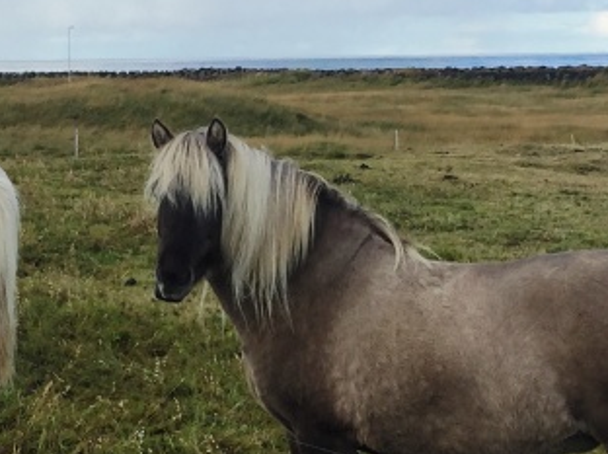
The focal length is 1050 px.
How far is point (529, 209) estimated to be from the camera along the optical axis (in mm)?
19352

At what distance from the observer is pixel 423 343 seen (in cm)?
482

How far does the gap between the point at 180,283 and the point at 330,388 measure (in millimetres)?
866

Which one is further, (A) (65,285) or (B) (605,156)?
(B) (605,156)

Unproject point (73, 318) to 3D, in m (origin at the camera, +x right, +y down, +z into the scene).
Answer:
(-2.20, 0.87, 10.00)

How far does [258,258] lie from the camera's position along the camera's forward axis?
16.8 feet

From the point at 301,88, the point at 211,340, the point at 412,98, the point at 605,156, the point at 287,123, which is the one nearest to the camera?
the point at 211,340

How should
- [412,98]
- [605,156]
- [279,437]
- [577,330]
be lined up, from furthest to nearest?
1. [412,98]
2. [605,156]
3. [279,437]
4. [577,330]

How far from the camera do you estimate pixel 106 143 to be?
31717 millimetres

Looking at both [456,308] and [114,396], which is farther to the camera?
[114,396]

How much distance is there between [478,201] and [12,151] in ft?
49.6

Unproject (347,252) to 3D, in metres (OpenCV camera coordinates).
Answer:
(0.22, 0.13, 5.19)

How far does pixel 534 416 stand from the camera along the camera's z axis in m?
4.74

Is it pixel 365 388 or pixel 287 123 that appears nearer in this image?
pixel 365 388

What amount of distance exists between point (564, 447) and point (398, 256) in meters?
1.17

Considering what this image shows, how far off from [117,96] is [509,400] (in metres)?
34.5

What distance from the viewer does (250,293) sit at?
5118 mm

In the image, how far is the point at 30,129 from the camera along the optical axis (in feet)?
109

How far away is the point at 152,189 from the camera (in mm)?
5078

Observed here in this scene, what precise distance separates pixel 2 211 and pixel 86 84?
35473mm

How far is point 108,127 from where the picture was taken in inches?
1369

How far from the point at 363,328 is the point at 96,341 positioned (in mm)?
5032

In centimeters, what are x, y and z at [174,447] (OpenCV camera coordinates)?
(-89, 152, 724)
